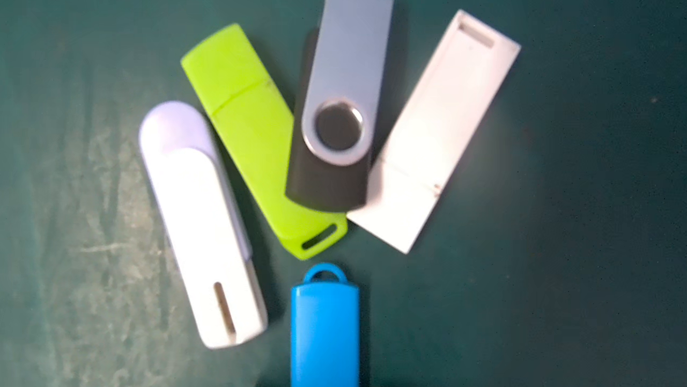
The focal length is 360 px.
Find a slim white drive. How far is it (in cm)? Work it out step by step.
Pixel: (474, 55)
Endpoints: (376, 235), (489, 27)
Size in pixels = √((489 - 376)² + (235 - 27)²) = 237 px
Physical size ≈ 5.6 cm
Distance from the camera = focal length · physical size / size in pixels = 360 · 5.6 / 237 = 8.5 cm
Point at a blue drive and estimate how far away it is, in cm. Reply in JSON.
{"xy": [324, 301], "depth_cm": 8.9}
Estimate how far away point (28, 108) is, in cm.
10.2
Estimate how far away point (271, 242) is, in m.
0.099
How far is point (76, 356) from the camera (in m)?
0.100
